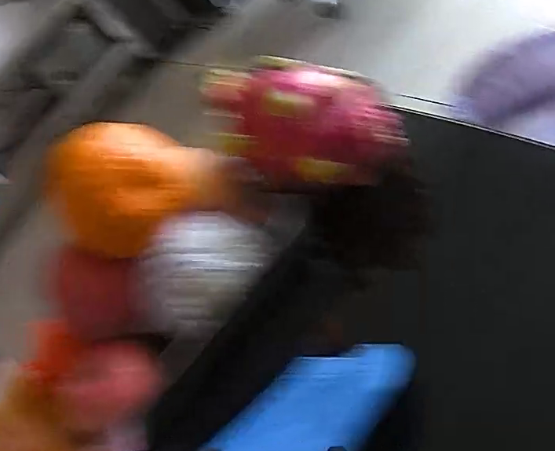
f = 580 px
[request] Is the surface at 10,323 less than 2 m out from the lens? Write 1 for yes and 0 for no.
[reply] 1
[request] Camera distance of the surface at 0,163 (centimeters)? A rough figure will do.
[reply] Close to 210 cm.
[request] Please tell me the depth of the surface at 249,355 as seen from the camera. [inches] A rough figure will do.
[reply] Roughly 17 in.
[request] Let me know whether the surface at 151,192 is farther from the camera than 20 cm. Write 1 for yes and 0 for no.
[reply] 1
